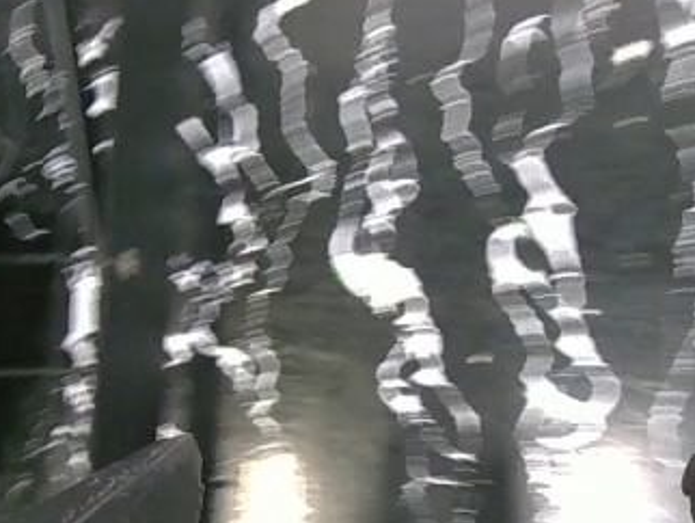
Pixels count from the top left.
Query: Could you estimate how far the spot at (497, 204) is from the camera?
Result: 0.292 metres
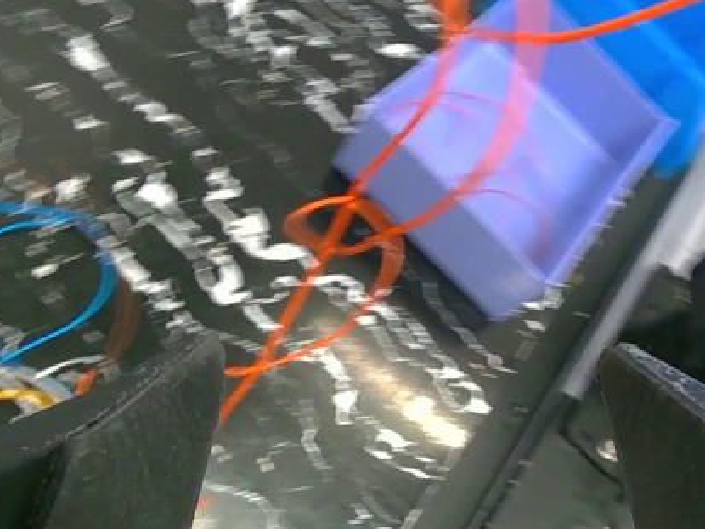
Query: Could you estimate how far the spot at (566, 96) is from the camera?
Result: 0.577 metres
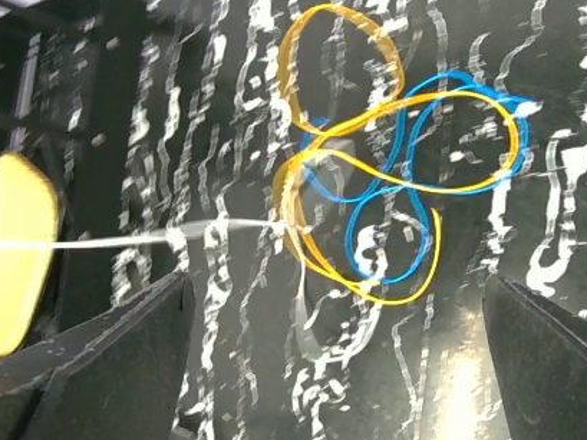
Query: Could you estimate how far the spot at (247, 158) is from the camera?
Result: 0.508 metres
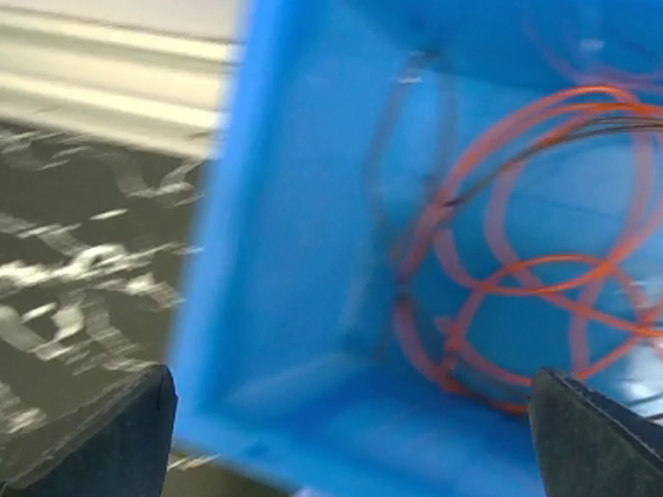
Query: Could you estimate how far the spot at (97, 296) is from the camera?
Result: 0.350 metres
